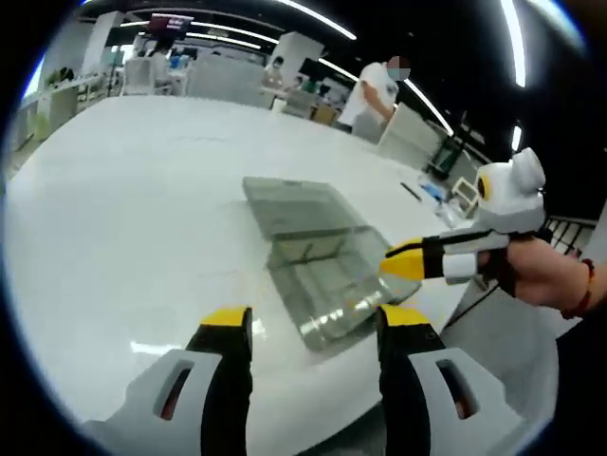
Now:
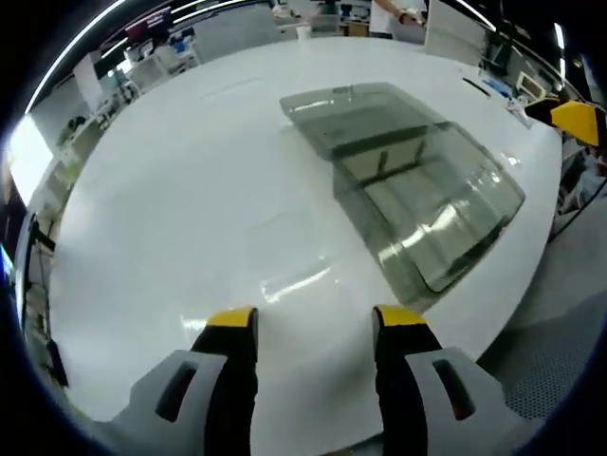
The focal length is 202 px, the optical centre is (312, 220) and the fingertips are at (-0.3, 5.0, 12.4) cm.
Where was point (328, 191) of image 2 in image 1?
[262, 263]
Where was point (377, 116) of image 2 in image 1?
[313, 213]
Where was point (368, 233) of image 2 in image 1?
[288, 300]
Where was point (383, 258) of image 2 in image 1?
[299, 319]
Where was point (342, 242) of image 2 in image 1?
[268, 304]
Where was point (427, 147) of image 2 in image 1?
[345, 244]
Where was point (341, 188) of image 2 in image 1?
[274, 264]
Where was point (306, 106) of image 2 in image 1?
[261, 189]
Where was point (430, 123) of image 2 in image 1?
[352, 225]
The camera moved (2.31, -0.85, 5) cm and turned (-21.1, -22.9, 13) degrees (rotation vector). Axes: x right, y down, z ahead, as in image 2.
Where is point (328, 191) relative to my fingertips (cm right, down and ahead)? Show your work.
Same point in image 1: (262, 263)
Lens distortion: too large to triangulate
Depth by eye ≈ 17.8 cm
Right of the camera = (x - centre x) × depth / focal length = (328 - 312) × 17.8 / 202 = 1.4 cm
Down from the camera = (y - centre y) × depth / focal length = (191 - 220) × 17.8 / 202 = -2.6 cm
Offset = (right, down, depth) - fingertips = (1.4, -2.6, 17.8) - (-0.3, 5.0, 12.4) = (1.7, -7.6, 5.4) cm
Between the fingers? no
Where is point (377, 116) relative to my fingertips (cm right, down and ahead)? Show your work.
Same point in image 1: (313, 213)
Lens distortion: too large to triangulate
Depth by eye ≈ 20.9 cm
Right of the camera ≈ 7.9 cm
Down from the camera ≈ -12.5 cm
Offset = (right, down, depth) - fingertips = (7.9, -12.5, 20.9) - (-0.3, 5.0, 12.4) = (8.2, -17.5, 8.5) cm
Between the fingers? no
